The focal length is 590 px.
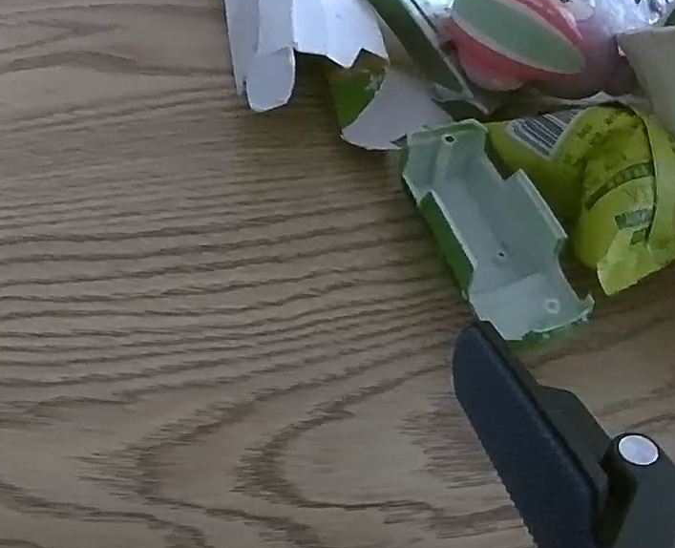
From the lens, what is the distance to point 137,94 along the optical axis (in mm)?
204

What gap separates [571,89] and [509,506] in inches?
5.19

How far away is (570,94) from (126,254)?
0.156 metres

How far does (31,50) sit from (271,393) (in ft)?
0.562

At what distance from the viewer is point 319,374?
0.167 metres

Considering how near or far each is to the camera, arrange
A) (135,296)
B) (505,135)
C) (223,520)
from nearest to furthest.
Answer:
(223,520) < (135,296) < (505,135)

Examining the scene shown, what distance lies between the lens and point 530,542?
0.501 ft

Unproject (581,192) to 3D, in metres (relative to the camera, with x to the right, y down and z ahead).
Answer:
(0.079, -0.022, 0.176)

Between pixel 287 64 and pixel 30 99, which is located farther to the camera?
pixel 30 99

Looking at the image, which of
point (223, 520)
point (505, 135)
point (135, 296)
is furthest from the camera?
point (505, 135)

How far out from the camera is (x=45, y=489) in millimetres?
136

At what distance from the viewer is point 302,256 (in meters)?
0.184

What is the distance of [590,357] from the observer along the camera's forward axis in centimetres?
18.4

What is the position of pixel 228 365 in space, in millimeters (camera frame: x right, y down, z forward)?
(-30, 26, 163)

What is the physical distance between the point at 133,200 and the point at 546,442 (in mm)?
148

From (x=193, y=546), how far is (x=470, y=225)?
0.121 m

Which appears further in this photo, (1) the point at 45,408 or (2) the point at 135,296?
(2) the point at 135,296

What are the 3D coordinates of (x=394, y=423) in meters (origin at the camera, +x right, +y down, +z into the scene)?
(0.017, 0.042, 0.164)

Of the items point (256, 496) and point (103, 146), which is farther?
point (103, 146)

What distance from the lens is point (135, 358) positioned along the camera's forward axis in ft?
0.521

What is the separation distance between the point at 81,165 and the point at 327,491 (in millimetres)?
132

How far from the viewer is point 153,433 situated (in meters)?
0.150

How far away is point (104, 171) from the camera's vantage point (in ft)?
0.608
